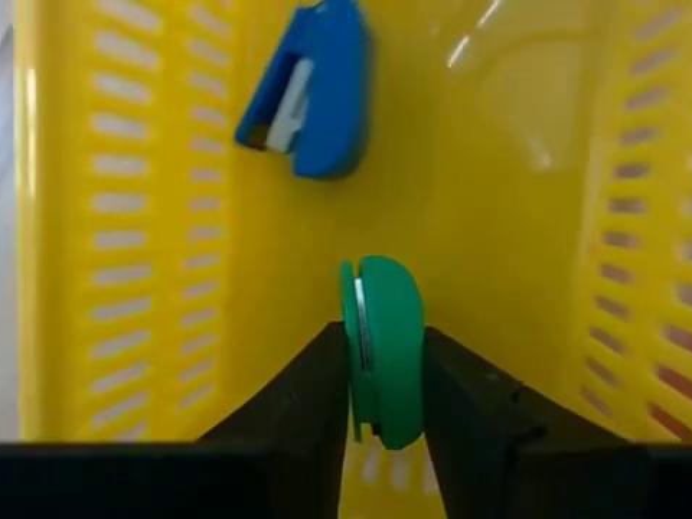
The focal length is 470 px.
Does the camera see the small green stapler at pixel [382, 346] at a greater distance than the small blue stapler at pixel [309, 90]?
no
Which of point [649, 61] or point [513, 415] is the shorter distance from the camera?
point [513, 415]
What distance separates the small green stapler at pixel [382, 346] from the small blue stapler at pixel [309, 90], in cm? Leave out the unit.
7.0
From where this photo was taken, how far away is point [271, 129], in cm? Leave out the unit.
12.8
